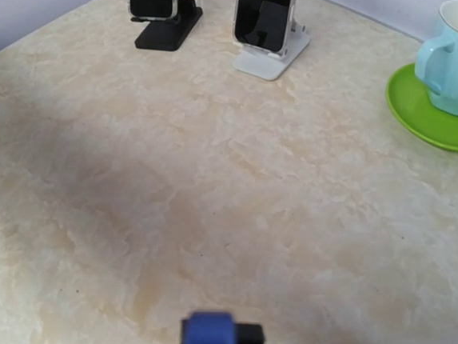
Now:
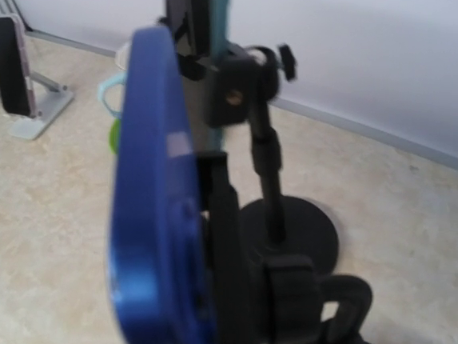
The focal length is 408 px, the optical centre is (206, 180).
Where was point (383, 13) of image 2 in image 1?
out of view
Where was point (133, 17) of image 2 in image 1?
out of view
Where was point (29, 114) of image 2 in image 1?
[278, 49]
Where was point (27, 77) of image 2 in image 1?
[292, 6]
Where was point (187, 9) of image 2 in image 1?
out of view
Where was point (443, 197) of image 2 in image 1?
out of view
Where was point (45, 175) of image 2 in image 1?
[304, 128]
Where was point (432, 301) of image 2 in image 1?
out of view
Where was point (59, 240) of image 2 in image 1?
[349, 213]
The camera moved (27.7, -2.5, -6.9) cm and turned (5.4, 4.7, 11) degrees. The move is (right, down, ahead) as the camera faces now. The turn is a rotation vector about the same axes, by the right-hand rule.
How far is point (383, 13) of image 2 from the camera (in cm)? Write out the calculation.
Match in image 1: out of view, so can't triangulate
Estimated depth ~ 37.1 cm
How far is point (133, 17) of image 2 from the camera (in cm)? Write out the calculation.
Match in image 1: out of view, so can't triangulate
Estimated depth ~ 63.2 cm
